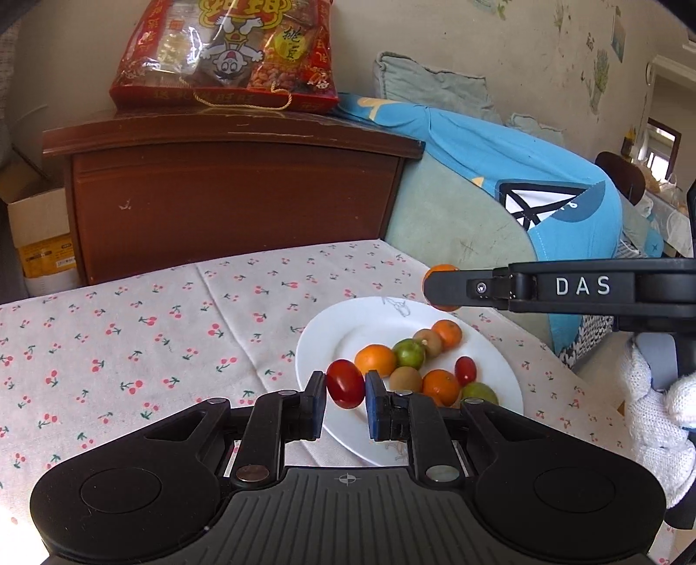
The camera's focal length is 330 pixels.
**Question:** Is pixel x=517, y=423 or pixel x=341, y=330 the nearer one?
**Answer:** pixel x=517, y=423

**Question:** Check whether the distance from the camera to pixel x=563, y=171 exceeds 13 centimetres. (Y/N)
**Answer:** Y

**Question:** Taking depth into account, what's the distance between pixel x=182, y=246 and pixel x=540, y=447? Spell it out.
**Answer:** thirty-eight centimetres

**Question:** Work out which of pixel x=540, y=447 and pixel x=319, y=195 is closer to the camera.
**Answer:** pixel x=540, y=447

